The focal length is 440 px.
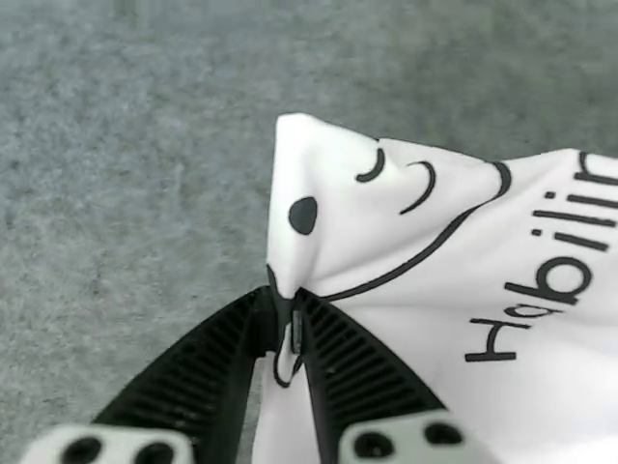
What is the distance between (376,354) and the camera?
0.097m

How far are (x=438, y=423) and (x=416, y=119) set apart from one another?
0.611 ft

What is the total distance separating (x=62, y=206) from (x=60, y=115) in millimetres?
44

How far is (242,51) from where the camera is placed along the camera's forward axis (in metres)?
0.217

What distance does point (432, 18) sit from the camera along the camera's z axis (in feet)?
0.740

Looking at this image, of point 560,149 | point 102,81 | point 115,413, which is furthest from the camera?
point 560,149

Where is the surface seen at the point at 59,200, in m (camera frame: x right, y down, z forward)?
(-0.118, -0.013, 0.218)

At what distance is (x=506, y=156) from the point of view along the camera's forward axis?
0.243 m

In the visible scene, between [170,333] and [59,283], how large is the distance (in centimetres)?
6.1

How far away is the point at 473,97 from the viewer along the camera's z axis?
235mm

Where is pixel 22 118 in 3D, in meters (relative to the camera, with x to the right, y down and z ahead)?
(-0.131, -0.052, 0.211)

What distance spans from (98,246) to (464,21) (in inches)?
8.65

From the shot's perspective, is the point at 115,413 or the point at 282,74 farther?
the point at 282,74

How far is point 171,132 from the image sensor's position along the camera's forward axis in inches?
8.66

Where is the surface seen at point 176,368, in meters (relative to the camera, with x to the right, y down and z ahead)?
(-0.026, 0.030, 0.093)

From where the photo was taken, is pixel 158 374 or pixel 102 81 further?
pixel 102 81

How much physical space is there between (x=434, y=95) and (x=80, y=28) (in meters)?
0.177

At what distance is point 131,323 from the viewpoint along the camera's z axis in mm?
232

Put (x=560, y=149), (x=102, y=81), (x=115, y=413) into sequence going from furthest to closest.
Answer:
(x=560, y=149) → (x=102, y=81) → (x=115, y=413)

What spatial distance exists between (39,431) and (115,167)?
14.8cm

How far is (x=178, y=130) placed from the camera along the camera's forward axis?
22.0 centimetres

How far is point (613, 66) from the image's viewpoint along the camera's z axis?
242 mm
